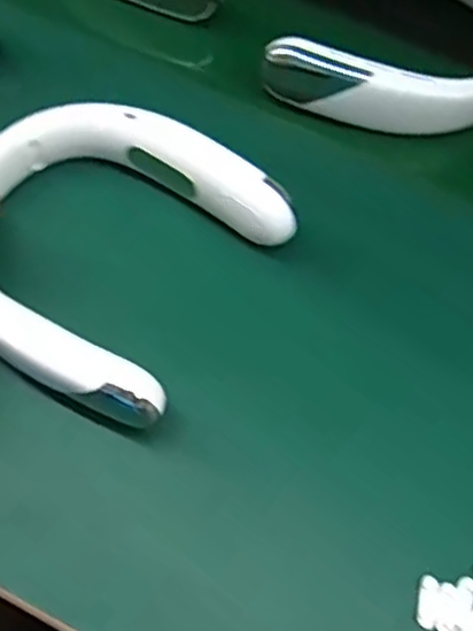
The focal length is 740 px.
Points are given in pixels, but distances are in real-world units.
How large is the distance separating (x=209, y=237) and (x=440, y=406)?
0.205 metres

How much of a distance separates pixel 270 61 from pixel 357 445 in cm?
29.6

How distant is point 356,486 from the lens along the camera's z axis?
0.525m

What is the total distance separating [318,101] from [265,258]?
136 mm

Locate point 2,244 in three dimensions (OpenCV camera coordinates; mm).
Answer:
(-164, -50, 519)

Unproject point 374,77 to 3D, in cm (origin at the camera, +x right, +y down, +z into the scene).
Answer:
(10.3, -17.6, 55.3)

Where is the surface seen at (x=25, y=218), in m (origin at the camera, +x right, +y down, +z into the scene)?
(-0.149, -0.068, 0.523)

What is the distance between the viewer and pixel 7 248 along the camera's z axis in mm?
520

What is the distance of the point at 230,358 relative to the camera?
541mm

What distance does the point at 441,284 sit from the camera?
0.533 metres

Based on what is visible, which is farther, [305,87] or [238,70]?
[238,70]

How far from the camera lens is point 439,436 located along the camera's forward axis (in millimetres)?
515

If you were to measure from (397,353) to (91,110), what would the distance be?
273 millimetres

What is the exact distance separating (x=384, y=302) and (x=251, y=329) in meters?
0.098

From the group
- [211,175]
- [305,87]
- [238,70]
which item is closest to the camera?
[211,175]

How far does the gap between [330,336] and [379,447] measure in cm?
8.7

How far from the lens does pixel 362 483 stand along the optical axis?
0.525 meters

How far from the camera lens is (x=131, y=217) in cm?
53.4

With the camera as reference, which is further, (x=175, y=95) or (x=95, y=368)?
(x=175, y=95)

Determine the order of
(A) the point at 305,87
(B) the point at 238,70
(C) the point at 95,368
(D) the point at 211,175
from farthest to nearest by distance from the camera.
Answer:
1. (B) the point at 238,70
2. (A) the point at 305,87
3. (D) the point at 211,175
4. (C) the point at 95,368

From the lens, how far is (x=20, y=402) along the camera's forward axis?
0.512 meters

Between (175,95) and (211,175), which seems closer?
(211,175)

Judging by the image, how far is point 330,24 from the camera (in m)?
0.703
